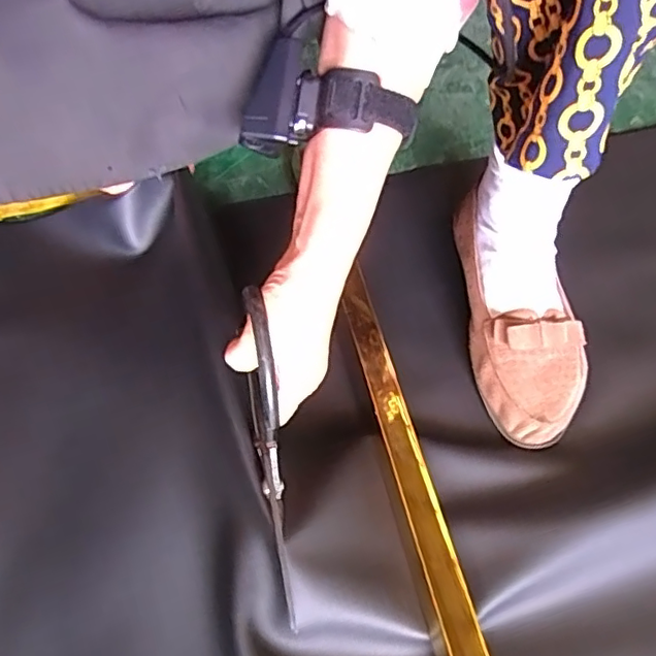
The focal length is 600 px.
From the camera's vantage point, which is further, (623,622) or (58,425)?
(58,425)

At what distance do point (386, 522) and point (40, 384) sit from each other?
0.321 meters

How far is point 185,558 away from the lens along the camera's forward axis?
442 millimetres

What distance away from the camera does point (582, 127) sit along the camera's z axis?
307 mm

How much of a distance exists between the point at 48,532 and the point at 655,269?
61.5 cm

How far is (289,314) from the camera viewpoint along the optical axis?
0.378m

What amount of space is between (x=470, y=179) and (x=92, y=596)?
0.481 m

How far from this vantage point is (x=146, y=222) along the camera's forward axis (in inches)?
22.36

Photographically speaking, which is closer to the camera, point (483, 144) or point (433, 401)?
point (433, 401)

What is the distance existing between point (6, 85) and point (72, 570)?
1.128 feet

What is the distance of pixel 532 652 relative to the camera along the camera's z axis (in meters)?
0.426

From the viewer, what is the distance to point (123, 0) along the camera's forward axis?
1.164 ft

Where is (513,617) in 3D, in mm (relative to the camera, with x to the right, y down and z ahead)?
(132, 207, 431)

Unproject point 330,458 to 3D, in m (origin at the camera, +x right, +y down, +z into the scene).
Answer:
(0.002, 0.099, 0.458)

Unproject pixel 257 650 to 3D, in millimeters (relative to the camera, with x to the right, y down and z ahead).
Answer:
(-44, 203, 380)

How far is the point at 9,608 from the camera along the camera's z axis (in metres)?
0.444

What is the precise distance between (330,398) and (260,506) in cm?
12.6

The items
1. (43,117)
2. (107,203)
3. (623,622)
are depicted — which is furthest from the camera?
(107,203)

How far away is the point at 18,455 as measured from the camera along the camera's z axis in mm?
506

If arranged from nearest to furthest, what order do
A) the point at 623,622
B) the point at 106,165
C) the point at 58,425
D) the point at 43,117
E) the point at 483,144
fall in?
the point at 43,117 < the point at 106,165 < the point at 623,622 < the point at 58,425 < the point at 483,144

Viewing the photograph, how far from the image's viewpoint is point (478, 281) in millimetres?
507
